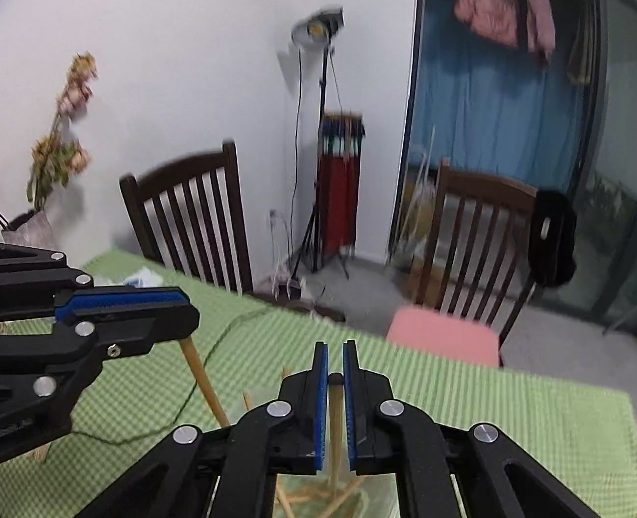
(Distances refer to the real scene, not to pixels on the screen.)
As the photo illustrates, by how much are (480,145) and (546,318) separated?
1670 millimetres

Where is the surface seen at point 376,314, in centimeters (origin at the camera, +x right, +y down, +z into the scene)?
(32.1, 31.1, 165.1)

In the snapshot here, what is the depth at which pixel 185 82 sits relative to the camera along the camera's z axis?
84.0 cm

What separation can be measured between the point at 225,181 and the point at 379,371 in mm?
773

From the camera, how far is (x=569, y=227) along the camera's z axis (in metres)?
0.647

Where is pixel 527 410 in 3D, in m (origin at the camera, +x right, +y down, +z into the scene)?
(0.336, 0.243, 0.356)

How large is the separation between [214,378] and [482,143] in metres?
2.870

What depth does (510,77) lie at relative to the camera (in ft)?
6.260

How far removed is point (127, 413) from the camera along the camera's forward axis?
34.8cm

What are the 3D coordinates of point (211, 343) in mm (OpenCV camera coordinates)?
(-186, 144, 486)

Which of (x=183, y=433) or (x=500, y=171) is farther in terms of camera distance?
(x=500, y=171)

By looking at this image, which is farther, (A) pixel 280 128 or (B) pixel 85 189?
(A) pixel 280 128

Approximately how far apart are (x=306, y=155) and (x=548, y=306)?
75.59 inches

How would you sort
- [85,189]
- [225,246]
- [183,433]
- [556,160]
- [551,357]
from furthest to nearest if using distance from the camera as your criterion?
[556,160] → [551,357] → [225,246] → [85,189] → [183,433]

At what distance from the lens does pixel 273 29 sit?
1133mm

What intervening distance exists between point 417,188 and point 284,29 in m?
1.467

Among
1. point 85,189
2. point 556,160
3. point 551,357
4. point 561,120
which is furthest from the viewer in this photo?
point 556,160

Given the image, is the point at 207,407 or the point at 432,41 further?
the point at 432,41

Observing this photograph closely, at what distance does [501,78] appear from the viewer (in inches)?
77.24

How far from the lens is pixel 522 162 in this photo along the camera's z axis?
7.391ft

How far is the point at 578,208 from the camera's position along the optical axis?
4.573 feet

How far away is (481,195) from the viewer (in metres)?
0.780

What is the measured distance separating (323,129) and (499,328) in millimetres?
1512
